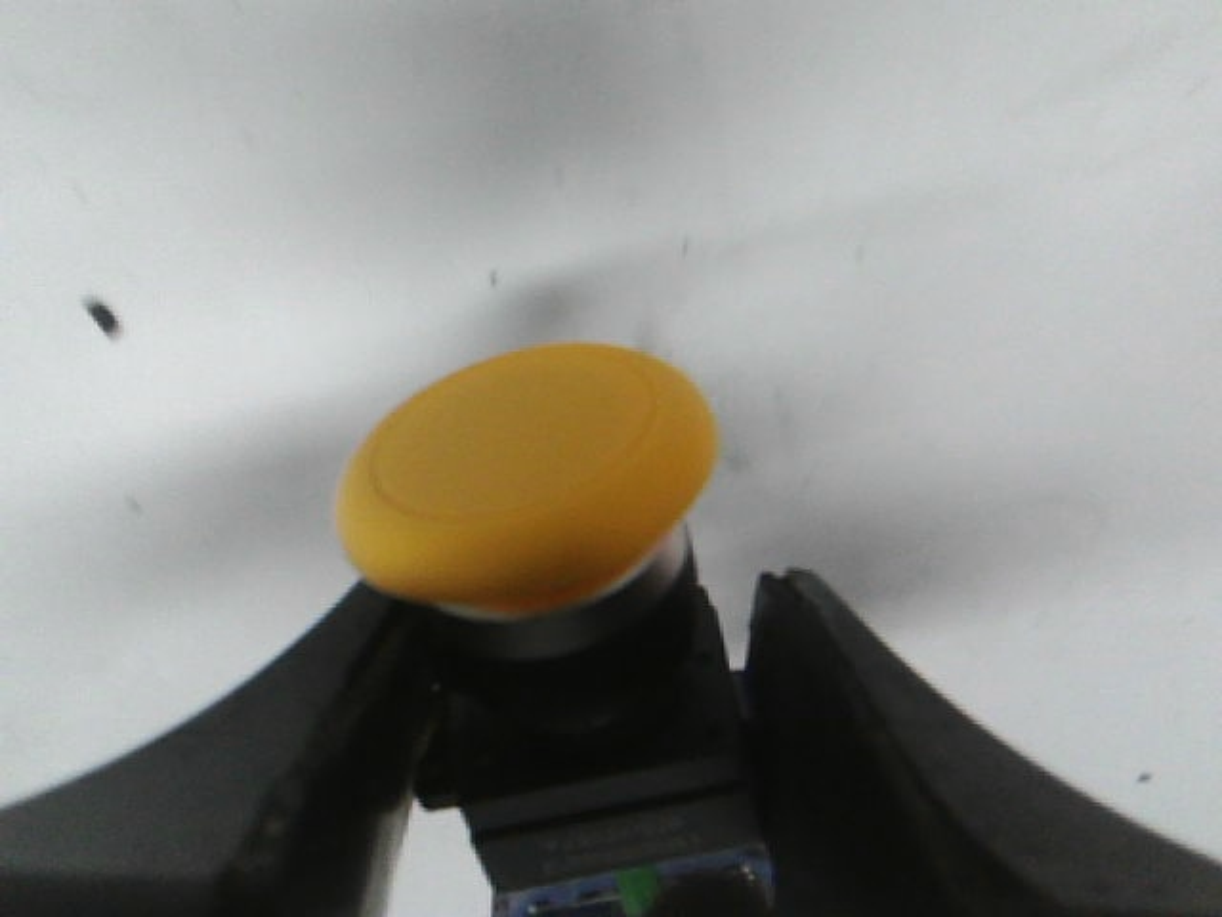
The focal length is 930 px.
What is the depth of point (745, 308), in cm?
16.1
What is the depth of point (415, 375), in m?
0.159
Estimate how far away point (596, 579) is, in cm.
9.6
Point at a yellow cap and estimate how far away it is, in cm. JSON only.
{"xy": [531, 476], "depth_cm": 10.0}
